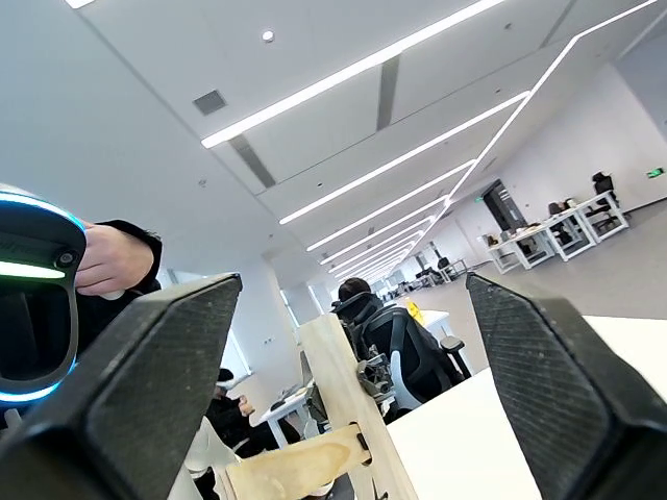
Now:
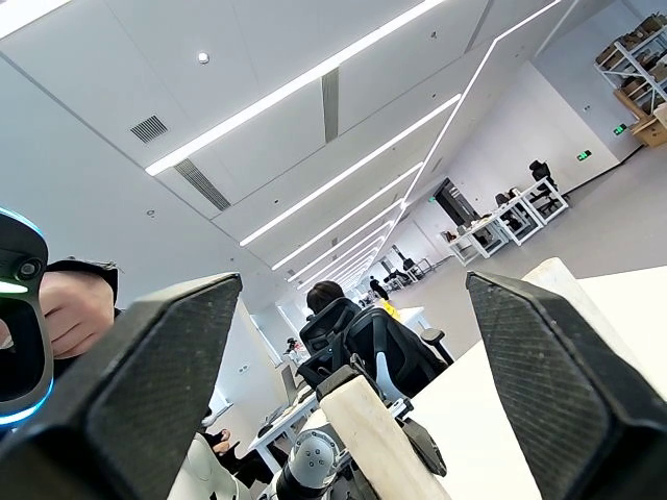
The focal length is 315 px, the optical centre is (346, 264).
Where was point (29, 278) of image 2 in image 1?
[67, 266]
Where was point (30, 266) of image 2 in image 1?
[69, 255]
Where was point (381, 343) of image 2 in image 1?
[398, 342]
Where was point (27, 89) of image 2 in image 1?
[102, 53]
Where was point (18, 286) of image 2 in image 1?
[56, 272]
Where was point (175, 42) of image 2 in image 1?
[241, 18]
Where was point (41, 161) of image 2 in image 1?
[108, 123]
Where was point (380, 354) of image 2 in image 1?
[396, 353]
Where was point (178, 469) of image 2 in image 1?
on the gripper
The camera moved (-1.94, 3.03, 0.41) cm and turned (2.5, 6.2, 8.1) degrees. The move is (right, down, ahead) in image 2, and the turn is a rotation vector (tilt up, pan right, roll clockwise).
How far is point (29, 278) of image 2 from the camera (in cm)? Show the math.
Match in image 1: (67, 266)
Lens distortion: small
With the camera's turn undone = (67, 266) rotated by (-2.5, -6.2, -8.1) degrees = (3, 327)
Parallax in y = 327 − 278 = 49 px
Pixels from centre = 327 − 264 = 63 px
Depth = (focal length × move down − pixels from centre × move ahead) / parallax = (315 × 3.03 − 63 × 0.41) / 49 = (954.45 − 25.83) / 49 = 928.62 / 49 = 19.0 cm
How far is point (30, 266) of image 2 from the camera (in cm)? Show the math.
Match in image 1: (69, 255)
Lens distortion: small
With the camera's turn undone = (69, 255) rotated by (-2.5, -6.2, -8.1) degrees = (4, 315)
Parallax in y = 315 − 266 = 49 px
Pixels from centre = 315 − 264 = 51 px
Depth = (focal length × move down − pixels from centre × move ahead) / parallax = (315 × 3.03 − 51 × 0.41) / 49 = (954.45 − 20.91) / 49 = 933.54 / 49 = 19.1 cm
